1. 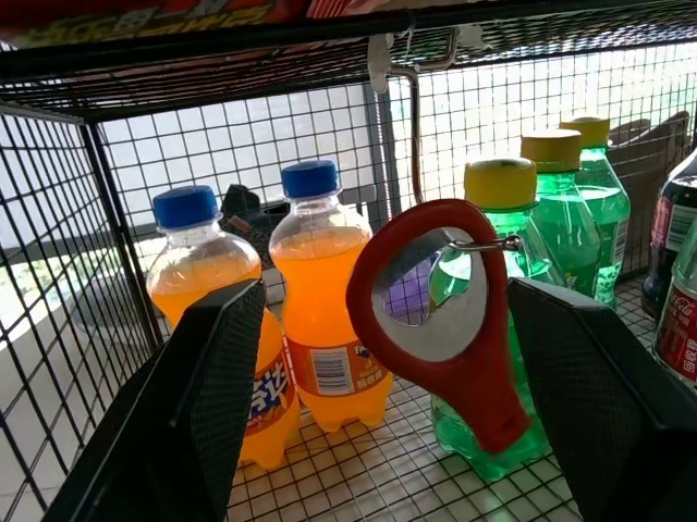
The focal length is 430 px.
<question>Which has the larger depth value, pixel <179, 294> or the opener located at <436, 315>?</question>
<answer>Pixel <179, 294></answer>
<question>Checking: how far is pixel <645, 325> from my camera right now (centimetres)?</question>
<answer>About 33.6 centimetres</answer>
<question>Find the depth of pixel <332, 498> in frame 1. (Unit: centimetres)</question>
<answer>About 22.9 centimetres</answer>
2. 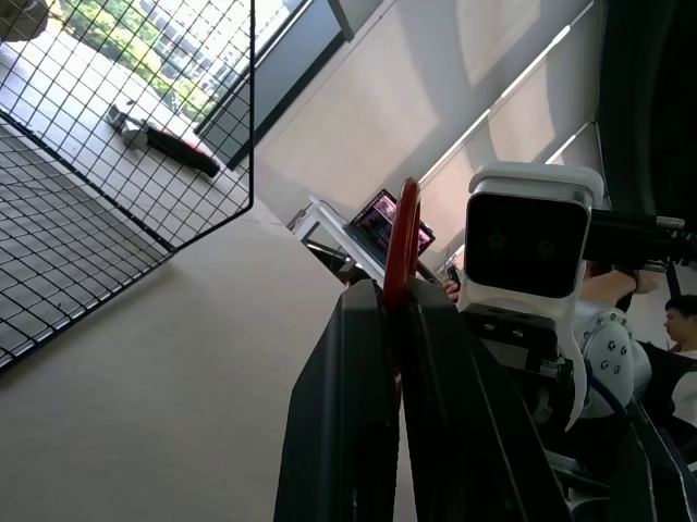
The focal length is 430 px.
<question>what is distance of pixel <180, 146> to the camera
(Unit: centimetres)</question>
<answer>About 55.1 centimetres</answer>
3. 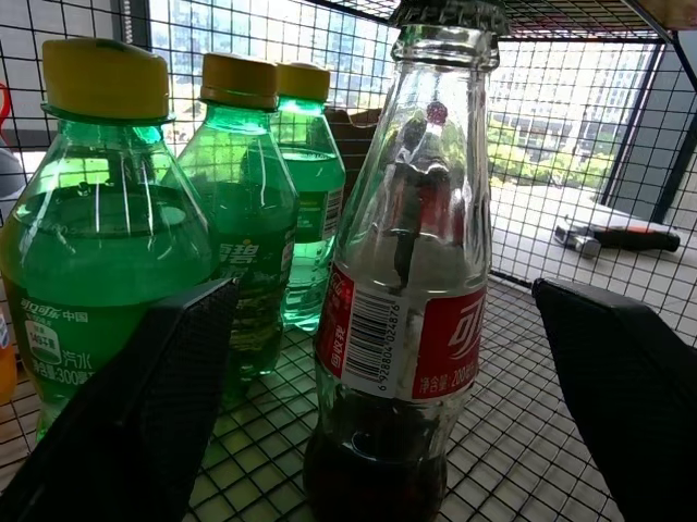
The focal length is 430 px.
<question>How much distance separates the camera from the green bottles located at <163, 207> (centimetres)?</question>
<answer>About 12.9 centimetres</answer>
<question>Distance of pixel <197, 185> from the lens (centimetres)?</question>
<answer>About 17.8 centimetres</answer>
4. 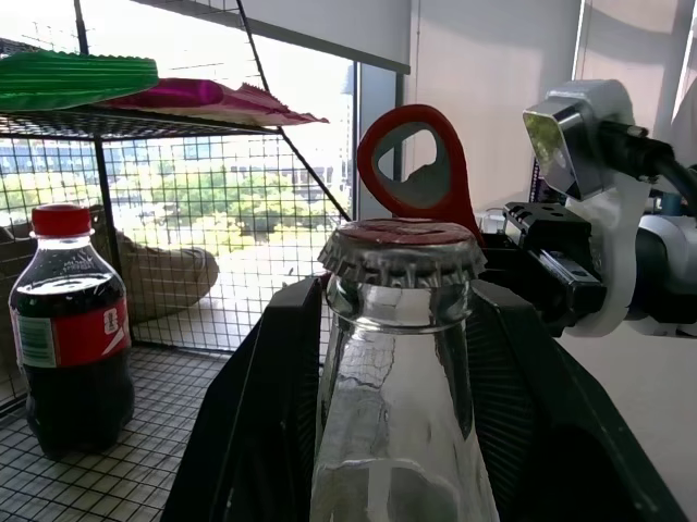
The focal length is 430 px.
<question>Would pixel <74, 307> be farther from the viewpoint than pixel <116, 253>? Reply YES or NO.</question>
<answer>NO</answer>
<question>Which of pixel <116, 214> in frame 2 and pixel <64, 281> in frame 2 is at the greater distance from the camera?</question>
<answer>Pixel <116, 214> in frame 2</answer>
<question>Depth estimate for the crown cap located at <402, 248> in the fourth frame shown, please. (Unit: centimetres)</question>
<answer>About 7.6 centimetres</answer>
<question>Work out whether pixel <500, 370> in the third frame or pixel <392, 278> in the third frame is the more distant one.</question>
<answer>Pixel <500, 370> in the third frame</answer>
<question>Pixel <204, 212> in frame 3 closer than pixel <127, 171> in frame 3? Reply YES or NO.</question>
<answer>NO</answer>
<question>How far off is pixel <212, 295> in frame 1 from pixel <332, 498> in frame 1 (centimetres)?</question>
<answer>About 18.5 centimetres</answer>
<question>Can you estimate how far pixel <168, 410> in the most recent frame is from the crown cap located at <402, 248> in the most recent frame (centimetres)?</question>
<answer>About 30.6 centimetres</answer>
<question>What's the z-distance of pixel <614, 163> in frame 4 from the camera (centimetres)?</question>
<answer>About 15.8 centimetres</answer>
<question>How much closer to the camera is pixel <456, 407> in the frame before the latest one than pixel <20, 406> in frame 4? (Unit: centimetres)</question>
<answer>17.0 centimetres</answer>
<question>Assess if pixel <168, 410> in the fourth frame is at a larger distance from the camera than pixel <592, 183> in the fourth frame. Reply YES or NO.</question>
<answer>YES</answer>
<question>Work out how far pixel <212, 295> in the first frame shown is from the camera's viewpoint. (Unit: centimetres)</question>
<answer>About 8.9 centimetres</answer>
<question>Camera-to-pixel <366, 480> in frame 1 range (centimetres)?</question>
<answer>About 23.7 centimetres</answer>
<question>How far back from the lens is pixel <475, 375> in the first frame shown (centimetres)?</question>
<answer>About 12.7 centimetres</answer>
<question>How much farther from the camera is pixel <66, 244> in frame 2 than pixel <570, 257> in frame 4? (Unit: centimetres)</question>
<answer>6.7 centimetres</answer>
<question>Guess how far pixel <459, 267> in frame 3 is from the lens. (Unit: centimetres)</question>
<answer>About 12.5 centimetres</answer>
